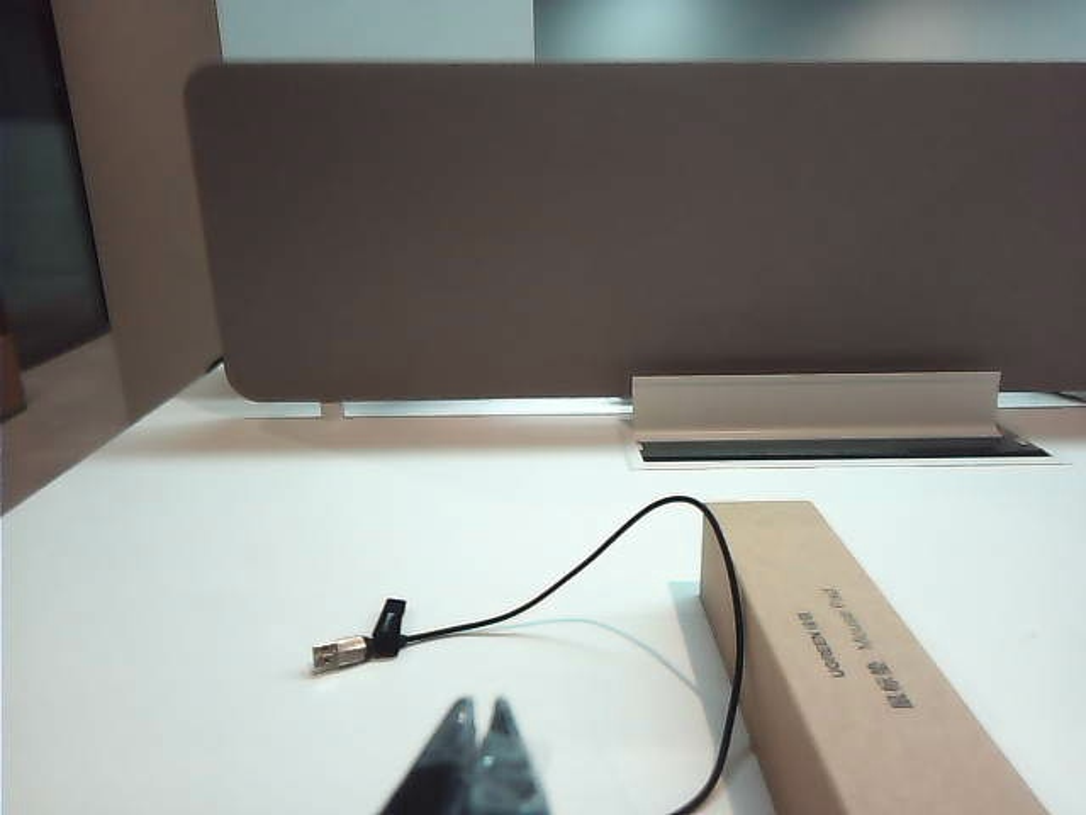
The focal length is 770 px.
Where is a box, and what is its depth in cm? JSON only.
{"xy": [861, 730], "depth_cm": 28.5}
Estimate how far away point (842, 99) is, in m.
0.716
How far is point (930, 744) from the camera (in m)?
0.276
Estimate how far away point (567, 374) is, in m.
0.818
